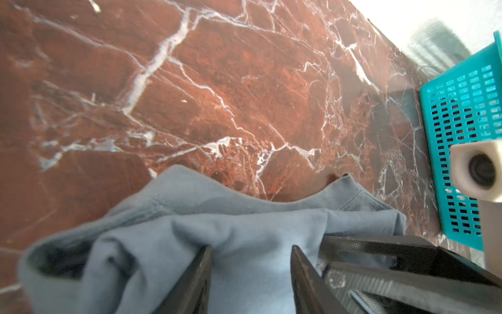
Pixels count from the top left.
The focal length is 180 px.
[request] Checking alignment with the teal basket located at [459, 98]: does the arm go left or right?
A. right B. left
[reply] A
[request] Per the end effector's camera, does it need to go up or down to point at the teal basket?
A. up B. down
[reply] A
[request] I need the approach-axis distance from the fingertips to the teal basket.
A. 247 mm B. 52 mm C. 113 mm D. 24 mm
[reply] A
